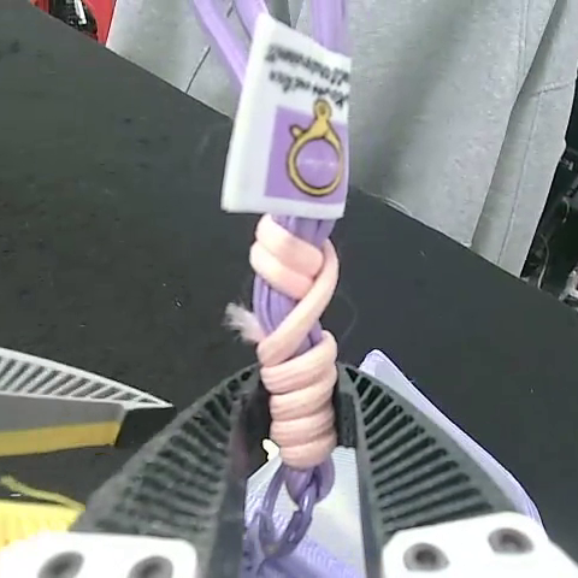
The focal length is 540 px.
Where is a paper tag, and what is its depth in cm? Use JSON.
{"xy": [288, 153], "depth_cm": 9.7}
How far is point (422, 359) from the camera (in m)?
0.356
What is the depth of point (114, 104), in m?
0.461
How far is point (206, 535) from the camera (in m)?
0.078
